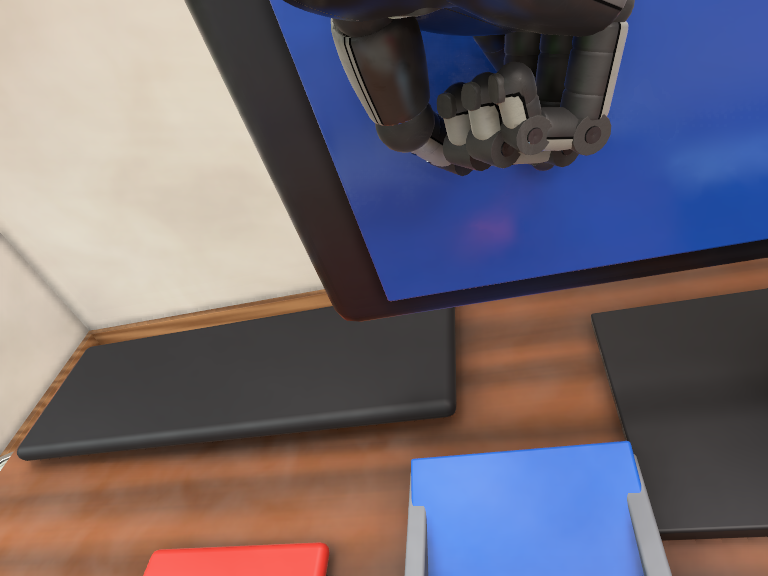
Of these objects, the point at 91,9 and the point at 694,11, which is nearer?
the point at 694,11

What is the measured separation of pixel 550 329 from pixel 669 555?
19.1 centimetres

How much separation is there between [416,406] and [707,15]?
293mm

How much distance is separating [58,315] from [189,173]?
2.656ft

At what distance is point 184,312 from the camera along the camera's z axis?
6.093ft

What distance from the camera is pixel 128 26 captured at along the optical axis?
1.24 meters

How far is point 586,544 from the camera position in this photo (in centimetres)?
29.3

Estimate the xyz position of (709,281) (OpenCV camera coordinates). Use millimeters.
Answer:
(268, -5, 437)

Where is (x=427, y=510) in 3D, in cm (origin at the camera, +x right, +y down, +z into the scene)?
(2.7, 13.8, 32.9)

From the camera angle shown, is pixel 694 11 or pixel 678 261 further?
pixel 678 261

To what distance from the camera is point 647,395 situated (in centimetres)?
36.3

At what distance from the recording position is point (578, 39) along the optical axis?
5.25 inches

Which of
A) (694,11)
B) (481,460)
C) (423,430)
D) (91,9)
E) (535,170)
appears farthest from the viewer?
(91,9)

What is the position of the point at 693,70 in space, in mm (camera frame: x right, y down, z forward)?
(117, -82, 200)

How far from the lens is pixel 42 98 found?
4.525 ft

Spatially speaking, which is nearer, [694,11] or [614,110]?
[694,11]

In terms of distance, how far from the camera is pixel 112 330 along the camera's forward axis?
1.92m

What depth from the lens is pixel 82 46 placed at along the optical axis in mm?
1281

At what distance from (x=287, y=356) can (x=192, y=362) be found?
105 mm

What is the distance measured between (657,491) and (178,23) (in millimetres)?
1332

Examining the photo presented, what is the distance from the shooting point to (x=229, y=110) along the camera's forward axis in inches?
53.29

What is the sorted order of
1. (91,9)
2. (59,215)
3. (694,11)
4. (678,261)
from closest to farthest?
1. (694,11)
2. (678,261)
3. (91,9)
4. (59,215)

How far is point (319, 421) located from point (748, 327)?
32.3 cm
